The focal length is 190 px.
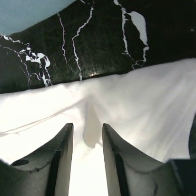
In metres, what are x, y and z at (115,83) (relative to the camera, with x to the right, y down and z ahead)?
(0.015, -0.013, 0.168)

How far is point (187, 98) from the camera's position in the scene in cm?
14.7

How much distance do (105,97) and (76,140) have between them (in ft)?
0.21

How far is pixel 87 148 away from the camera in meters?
0.20

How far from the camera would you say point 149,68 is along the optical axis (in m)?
0.15

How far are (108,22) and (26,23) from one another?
0.210ft

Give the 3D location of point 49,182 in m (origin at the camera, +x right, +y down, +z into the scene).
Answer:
(-0.017, 0.029, 0.062)

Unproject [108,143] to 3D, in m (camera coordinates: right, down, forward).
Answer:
(0.006, 0.026, 0.108)

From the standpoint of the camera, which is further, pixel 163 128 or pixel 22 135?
pixel 22 135

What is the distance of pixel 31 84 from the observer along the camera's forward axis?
0.689 feet

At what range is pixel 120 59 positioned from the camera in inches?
6.38

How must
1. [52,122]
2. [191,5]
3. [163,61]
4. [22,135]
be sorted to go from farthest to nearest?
1. [22,135]
2. [52,122]
3. [163,61]
4. [191,5]

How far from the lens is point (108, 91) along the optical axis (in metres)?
0.17

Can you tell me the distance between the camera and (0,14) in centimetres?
12.6

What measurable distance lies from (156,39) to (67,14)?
7.9 centimetres

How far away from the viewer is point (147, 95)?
15.6cm

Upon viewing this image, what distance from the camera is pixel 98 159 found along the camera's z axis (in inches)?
7.96

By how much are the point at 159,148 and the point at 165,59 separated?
0.08 metres

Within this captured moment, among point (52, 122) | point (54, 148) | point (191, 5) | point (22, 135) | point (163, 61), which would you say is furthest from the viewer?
point (22, 135)

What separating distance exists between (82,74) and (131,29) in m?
0.06

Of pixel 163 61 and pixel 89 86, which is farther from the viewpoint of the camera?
pixel 89 86

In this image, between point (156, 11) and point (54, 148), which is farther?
point (156, 11)

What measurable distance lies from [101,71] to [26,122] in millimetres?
124
